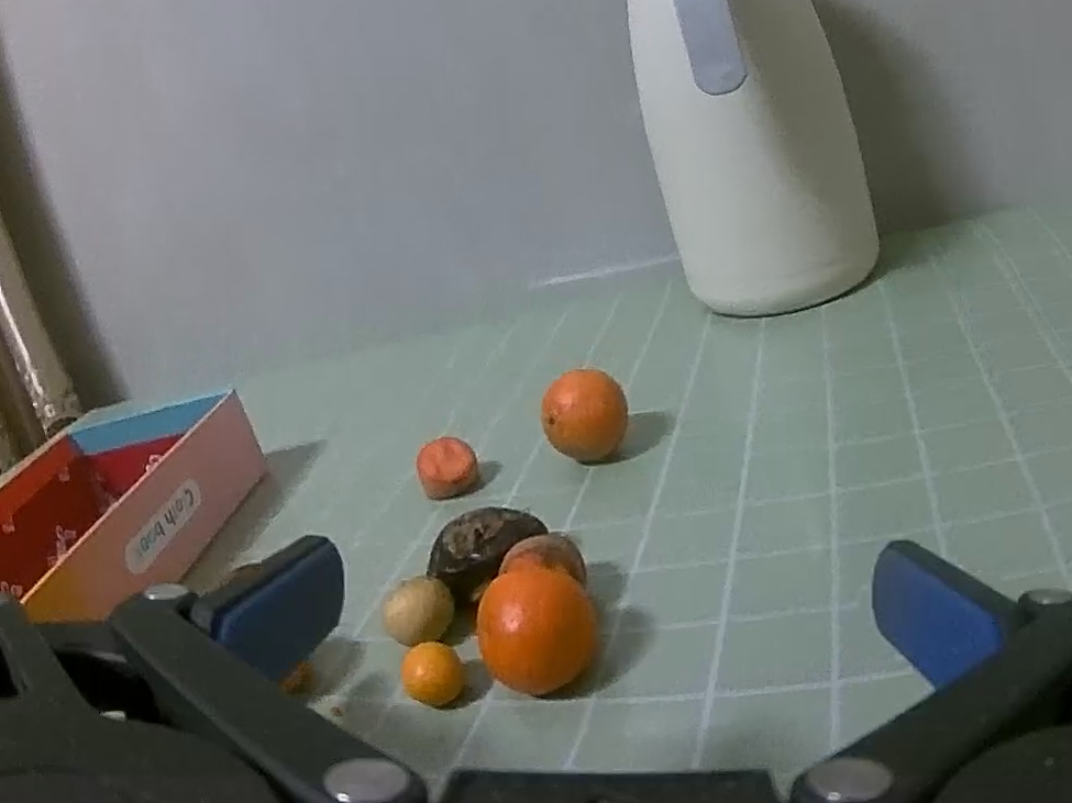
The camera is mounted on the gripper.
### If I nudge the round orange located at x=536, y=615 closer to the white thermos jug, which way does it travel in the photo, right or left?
right

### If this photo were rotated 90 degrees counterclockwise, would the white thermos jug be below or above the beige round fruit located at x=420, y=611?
above

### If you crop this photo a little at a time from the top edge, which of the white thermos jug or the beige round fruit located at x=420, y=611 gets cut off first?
the white thermos jug

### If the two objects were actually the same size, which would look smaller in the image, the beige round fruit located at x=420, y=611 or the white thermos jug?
the white thermos jug

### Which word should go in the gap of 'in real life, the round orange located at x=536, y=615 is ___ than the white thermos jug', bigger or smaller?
smaller

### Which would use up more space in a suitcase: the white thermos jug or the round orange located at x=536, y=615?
the white thermos jug

